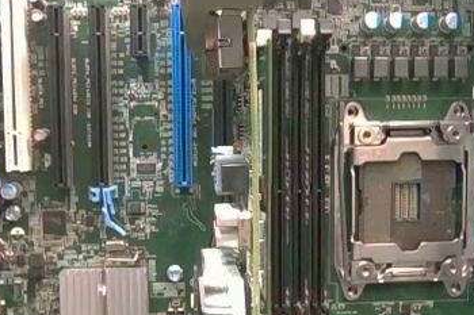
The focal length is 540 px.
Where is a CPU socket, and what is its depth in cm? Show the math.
Pixel: (404, 173)
Endpoints: (405, 122), (405, 281)
Span in the image = 281 - 122 = 159 px
Physical span ≈ 8.3 cm
Depth = focal length * physical span / span in the image = 540 * 8.3 / 159 = 28.2 cm
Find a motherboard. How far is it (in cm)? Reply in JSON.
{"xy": [111, 146], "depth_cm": 27.1}
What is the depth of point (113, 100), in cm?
27.1
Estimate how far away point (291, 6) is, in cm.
27.0
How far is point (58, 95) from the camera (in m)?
0.267
